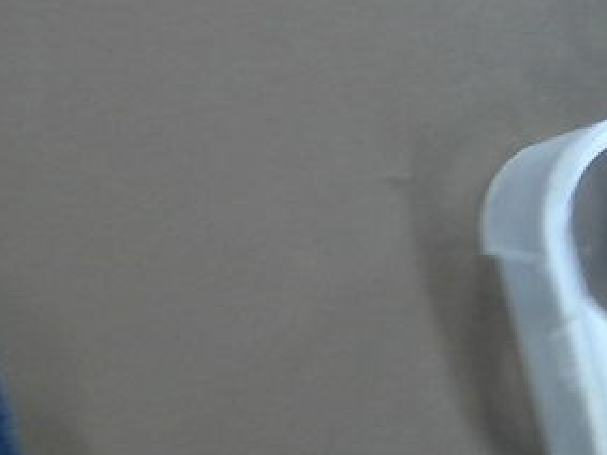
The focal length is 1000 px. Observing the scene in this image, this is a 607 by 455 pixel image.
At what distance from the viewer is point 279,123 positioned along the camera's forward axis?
9.26 inches

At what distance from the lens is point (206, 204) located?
0.228 m

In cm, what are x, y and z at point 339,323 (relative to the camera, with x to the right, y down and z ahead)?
(0.9, 2.3, 23.8)

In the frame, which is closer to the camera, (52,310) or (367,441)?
(52,310)

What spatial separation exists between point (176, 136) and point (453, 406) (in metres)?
0.094

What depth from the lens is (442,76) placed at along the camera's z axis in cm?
25.0

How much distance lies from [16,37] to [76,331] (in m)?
0.066

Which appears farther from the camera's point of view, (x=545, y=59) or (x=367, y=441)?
(x=545, y=59)

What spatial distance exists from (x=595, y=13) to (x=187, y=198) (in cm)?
12.1

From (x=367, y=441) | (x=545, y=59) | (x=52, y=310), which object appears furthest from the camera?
(x=545, y=59)

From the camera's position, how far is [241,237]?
231 millimetres

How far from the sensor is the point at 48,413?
21.4 cm

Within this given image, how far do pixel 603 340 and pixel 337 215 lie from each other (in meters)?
0.066

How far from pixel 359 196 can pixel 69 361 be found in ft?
0.256

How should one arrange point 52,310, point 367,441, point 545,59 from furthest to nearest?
1. point 545,59
2. point 367,441
3. point 52,310

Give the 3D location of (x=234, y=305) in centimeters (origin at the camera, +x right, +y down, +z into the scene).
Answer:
(-1.6, 1.8, 22.9)

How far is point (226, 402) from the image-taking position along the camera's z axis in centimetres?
22.7

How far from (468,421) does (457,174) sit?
0.198ft

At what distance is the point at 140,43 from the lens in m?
0.225

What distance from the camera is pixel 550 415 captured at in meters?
0.245

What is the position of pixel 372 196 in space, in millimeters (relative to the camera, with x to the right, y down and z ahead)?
(16, -8, 242)

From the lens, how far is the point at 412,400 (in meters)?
0.243

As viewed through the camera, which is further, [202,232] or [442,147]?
[442,147]
